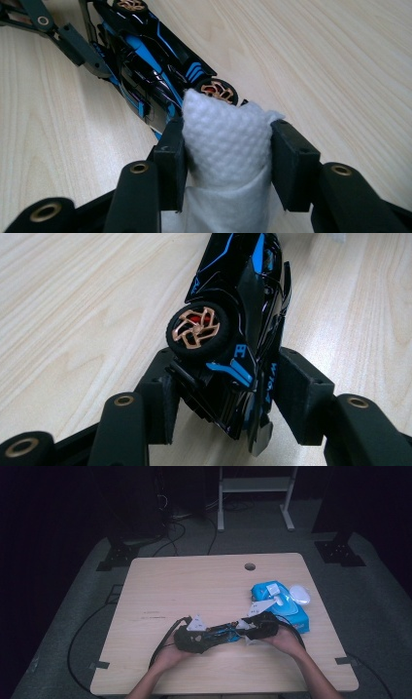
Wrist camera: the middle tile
What's the range from the camera to the car at column 235, row 328? Answer: The car at column 235, row 328 sits about 7.0 cm away.
Could you tell me how far apart the car at column 235, row 328 and the spot at column 356, row 305 really are? Answer: Best guess: 13.1 cm.
how far between the spot at column 215, row 403 and the spot at column 266, row 275 Answer: Estimated: 4.8 cm.
How much deeper does the spot at column 356, row 305 sit in the image than the spot at column 130, row 382? Answer: Roughly 2.3 cm.
What's the as-the-crow-flies distance from the spot at column 43, row 241 to the spot at column 130, row 382? Answer: Approximately 16.0 cm.
